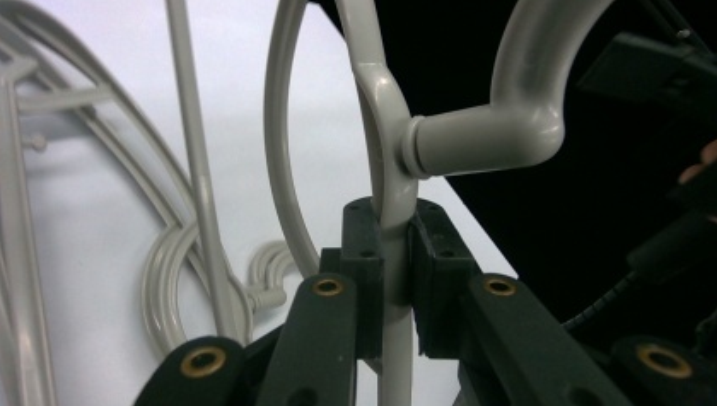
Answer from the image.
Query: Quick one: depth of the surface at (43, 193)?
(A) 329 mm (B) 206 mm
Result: B
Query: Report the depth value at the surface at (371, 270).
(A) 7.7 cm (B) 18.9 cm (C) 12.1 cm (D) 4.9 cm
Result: A
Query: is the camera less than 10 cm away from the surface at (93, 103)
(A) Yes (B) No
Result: B
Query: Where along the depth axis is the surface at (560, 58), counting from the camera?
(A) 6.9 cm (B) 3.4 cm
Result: A
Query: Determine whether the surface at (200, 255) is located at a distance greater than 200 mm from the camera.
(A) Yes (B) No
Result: A
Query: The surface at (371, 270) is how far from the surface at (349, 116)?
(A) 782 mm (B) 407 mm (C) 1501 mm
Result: B
